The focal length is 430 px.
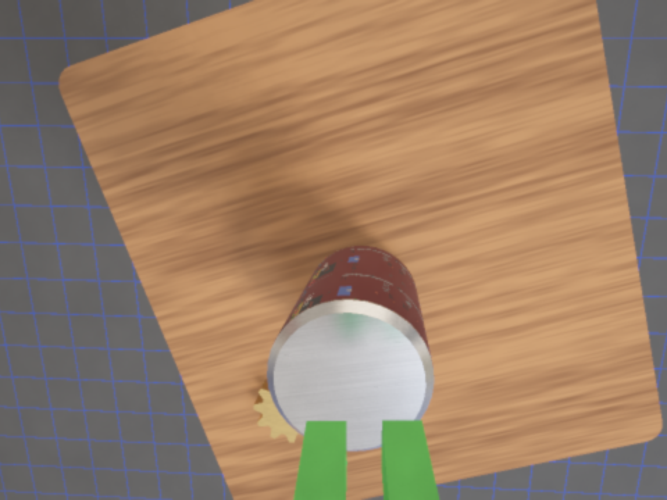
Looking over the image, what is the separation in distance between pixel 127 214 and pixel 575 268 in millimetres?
299

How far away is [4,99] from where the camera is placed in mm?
289

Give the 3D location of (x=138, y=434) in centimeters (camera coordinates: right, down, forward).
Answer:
(-14.8, 14.1, 33.9)

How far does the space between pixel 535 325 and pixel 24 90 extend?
1.199ft

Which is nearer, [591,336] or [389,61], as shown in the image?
[389,61]

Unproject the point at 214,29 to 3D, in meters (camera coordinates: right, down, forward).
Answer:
(-0.071, -0.132, 0.262)

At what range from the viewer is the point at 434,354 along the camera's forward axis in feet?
0.97

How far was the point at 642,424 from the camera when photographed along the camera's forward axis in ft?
0.95

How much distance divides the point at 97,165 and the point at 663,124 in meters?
0.35

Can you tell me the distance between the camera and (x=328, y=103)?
0.26 meters

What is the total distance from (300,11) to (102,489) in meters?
0.38

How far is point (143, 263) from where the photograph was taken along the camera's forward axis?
304 mm

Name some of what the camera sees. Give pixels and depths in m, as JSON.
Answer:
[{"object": "can", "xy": [353, 349], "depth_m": 0.181}]

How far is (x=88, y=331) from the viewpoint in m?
0.32

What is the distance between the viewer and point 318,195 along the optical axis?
0.28 meters

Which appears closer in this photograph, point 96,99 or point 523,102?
point 523,102

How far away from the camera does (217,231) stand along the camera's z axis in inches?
11.51
